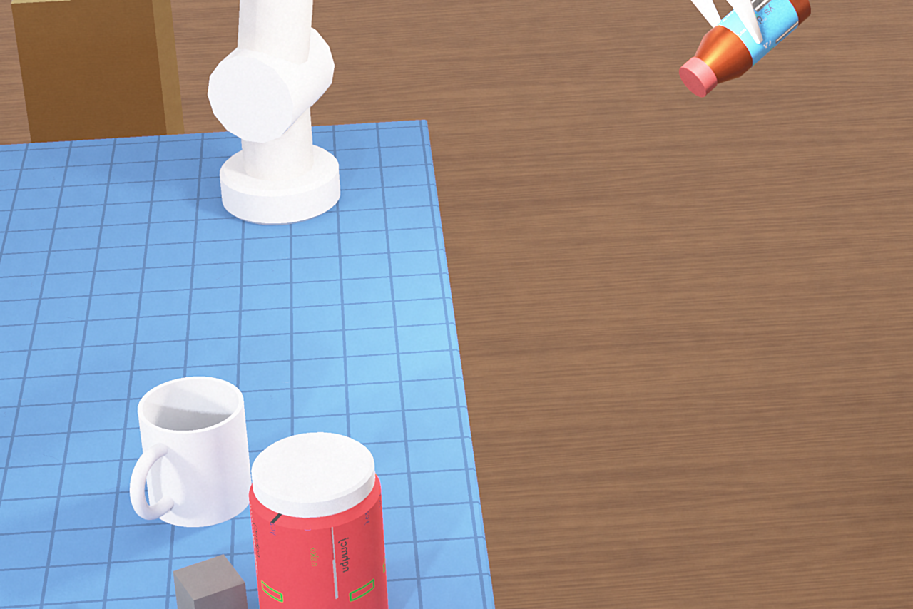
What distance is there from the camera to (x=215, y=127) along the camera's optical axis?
170.34 inches

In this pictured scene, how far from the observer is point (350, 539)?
52.56 inches

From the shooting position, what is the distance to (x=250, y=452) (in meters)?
1.595

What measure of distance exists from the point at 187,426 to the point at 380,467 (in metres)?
0.144

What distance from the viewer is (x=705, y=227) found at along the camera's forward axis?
3.884m

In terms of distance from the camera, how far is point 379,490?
4.445ft

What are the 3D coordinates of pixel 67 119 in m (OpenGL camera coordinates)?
(-0.634, 0.301, -3.476)

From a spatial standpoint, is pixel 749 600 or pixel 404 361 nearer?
pixel 404 361

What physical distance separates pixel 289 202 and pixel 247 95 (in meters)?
0.105

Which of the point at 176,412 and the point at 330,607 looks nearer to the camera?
the point at 330,607

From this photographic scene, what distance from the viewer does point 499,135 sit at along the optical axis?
425.0cm

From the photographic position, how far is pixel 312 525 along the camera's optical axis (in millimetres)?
1323

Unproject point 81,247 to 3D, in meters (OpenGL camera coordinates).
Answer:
(-0.331, 0.050, -1.886)

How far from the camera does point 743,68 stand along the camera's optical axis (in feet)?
5.574

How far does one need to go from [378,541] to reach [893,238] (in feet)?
8.572

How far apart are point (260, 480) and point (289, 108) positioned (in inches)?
23.04

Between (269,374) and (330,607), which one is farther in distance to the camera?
(269,374)
